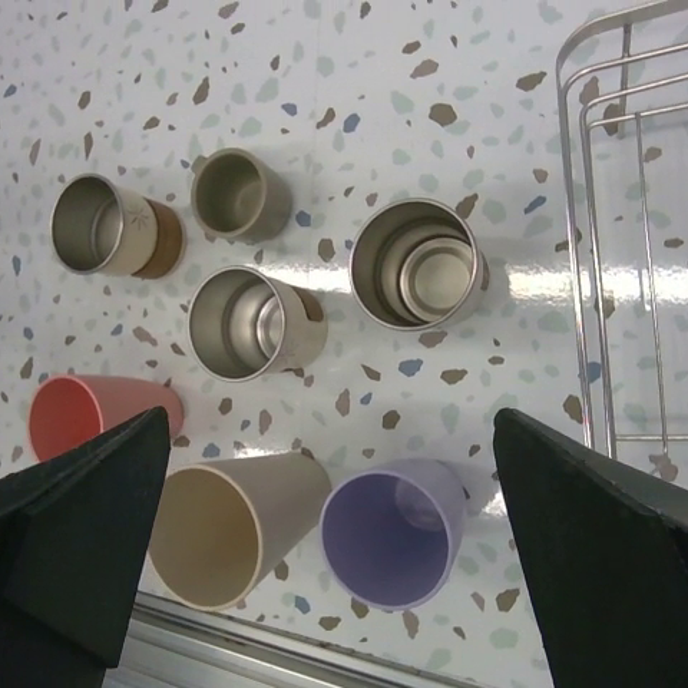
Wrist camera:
**Question:** Tell me whether the jaws would still fall short of the tan cup @ (144, 225) once pushed 580 millimeters along their axis.
**Answer:** No.

**Question:** Please tell me the depth of the red-pink cup @ (73, 407) as seen from the camera.
**Answer:** 445 millimeters.

**Question:** Is the tan cup @ (144, 225) located on the left relative to the gripper in this image?
**Answer:** Yes.

**Question:** Is the gripper currently to the right of the red-pink cup @ (73, 407), so that it must move left?
**Answer:** Yes.

